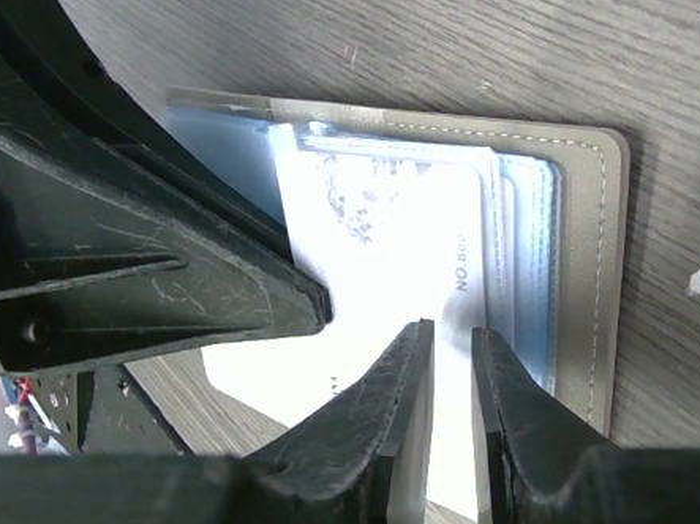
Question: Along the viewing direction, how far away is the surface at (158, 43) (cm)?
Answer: Approximately 25.3 cm.

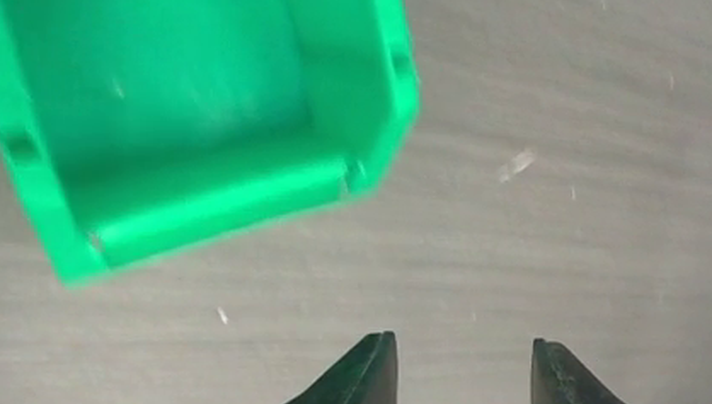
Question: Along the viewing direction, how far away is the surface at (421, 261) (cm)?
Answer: Approximately 35.9 cm.

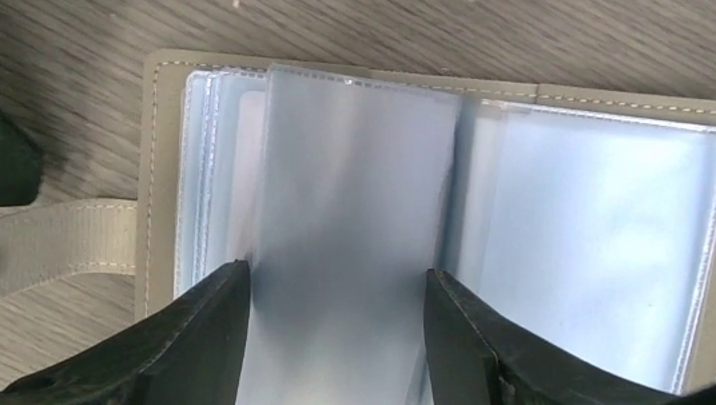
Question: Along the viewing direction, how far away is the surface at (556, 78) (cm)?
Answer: Approximately 15.4 cm.

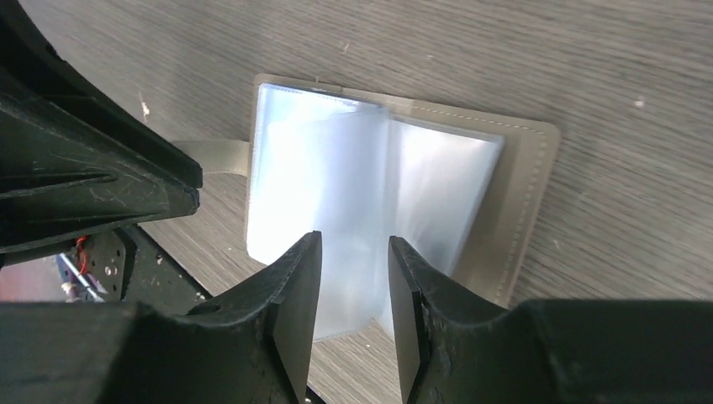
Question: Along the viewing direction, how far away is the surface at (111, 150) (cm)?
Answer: Approximately 14.7 cm.

